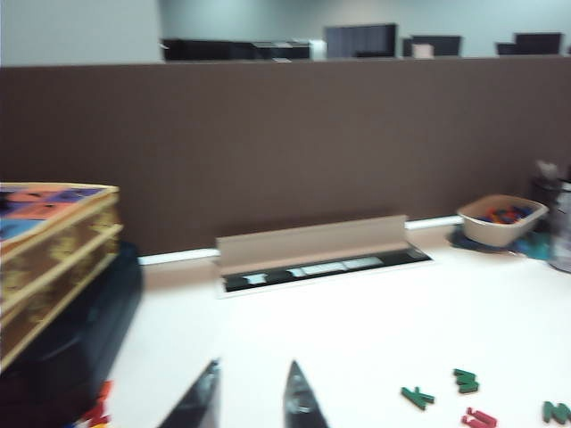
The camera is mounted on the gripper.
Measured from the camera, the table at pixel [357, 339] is 520mm away.
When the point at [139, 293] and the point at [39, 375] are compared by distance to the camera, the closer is the point at [39, 375].
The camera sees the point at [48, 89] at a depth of 578mm.
